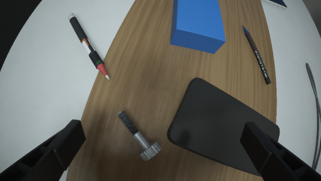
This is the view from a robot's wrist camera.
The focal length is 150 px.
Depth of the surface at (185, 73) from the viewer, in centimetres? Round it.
I'd say 16 cm.
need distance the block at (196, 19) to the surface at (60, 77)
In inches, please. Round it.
The distance is about 6 in.
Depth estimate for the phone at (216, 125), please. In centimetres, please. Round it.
Maybe 14 cm.
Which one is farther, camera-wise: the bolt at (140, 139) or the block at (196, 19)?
Looks like the block.
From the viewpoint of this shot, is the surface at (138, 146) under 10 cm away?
Nope
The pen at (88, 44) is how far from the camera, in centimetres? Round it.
Somewhere near 14 cm.
